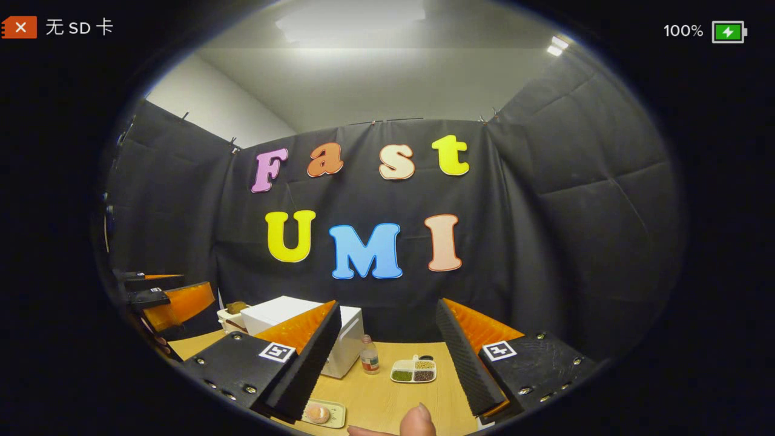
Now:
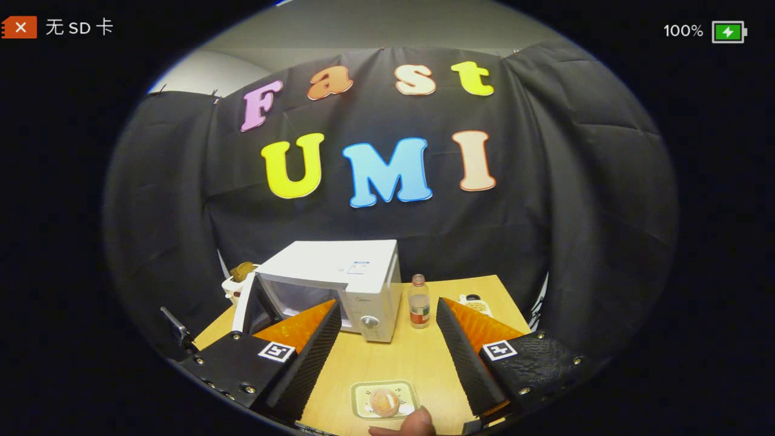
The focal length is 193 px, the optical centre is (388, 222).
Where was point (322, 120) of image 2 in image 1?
[316, 197]
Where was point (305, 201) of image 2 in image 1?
[296, 266]
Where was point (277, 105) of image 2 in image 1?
[282, 173]
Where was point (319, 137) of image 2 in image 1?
[312, 214]
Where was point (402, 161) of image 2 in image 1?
[377, 244]
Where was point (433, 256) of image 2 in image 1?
[401, 324]
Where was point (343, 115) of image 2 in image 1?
[333, 196]
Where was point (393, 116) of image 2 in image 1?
[375, 199]
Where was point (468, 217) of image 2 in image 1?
[435, 292]
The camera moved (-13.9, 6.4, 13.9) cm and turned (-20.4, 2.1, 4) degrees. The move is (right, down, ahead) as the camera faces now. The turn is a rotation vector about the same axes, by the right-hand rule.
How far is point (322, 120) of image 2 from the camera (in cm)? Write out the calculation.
Same point in image 1: (316, 197)
Lens distortion: too large to triangulate
Depth by eye ~ 68.9 cm
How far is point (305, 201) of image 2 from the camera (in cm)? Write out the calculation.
Same point in image 1: (296, 266)
Lens distortion: too large to triangulate
Depth by eye ~ 77.1 cm
